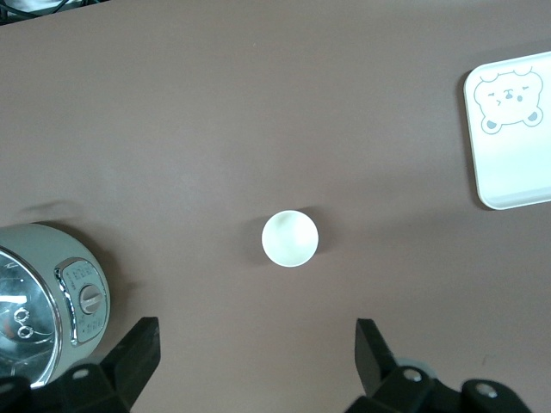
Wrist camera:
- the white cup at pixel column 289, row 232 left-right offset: Right 0.03 metres
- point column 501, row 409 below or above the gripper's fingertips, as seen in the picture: Below
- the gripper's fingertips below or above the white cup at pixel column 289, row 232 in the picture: Below
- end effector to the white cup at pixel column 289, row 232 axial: 0.35 metres
